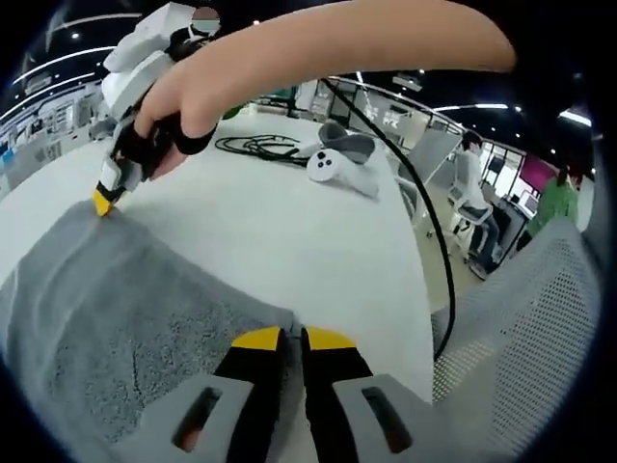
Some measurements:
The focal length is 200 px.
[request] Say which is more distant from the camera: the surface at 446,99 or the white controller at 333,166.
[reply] surface at 446,99
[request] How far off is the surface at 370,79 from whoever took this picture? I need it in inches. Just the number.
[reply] 183
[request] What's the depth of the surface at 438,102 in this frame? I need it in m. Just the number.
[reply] 4.33
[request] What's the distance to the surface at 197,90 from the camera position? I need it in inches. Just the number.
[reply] 4
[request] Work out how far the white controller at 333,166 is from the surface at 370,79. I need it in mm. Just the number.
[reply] 6646
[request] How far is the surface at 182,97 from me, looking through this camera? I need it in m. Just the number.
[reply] 0.10
